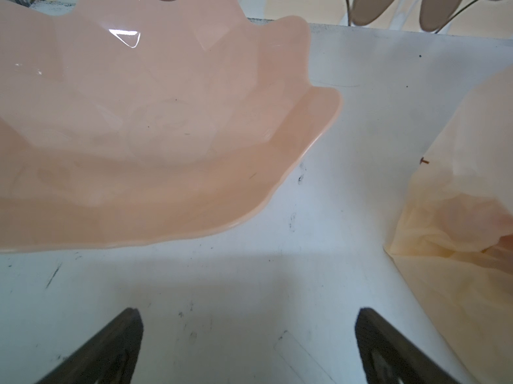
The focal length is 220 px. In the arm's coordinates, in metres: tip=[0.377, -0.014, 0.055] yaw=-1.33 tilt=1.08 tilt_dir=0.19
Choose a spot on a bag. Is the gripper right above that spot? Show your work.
Bag: at (499, 238)
Where the gripper would land: (243, 328)
Gap right in the picture ≈ 0.157 m
Gap up in the picture ≈ 0.044 m
Picture right, in the arm's axes = (cos(yaw), sin(yaw)) = (cos(-1.33), sin(-1.33)) = (0.238, -0.971)
Picture up, in the arm's axes = (-sin(yaw), cos(yaw)) = (0.971, 0.238)
Move = gap right * picture right + gap up * picture up = 0.157 * (0.238, -0.971) + 0.044 * (0.971, 0.238) = (0.080, -0.142) m
New position = tip + move = (0.377, -0.014) + (0.080, -0.142) = (0.457, -0.156) m
Length of the move = sqrt(0.080^2 + (-0.142)^2) = 0.163 m
Lined up (within 0.02 m)? 0.163 >= 0.02, so no
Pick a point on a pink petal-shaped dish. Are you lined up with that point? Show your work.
Pink petal-shaped dish: at (127, 129)
Where the gripper would land: (243, 328)
Gap right in the picture ≈ -0.103 m
Gap up in the picture ≈ 0.138 m
Picture right, in the arm's axes = (cos(yaw), sin(yaw)) = (cos(-1.33), sin(-1.33)) = (0.238, -0.971)
Picture up, in the arm's axes = (-sin(yaw), cos(yaw)) = (0.971, 0.238)
Move = gap right * picture right + gap up * picture up = -0.103 * (0.238, -0.971) + 0.138 * (0.971, 0.238) = (0.109, 0.133) m
New position = tip + move = (0.377, -0.014) + (0.109, 0.133) = (0.486, 0.119) m
Length of the move = sqrt(0.109^2 + 0.133^2) = 0.172 m
Lined up (within 0.02 m)? 0.172 >= 0.02, so no
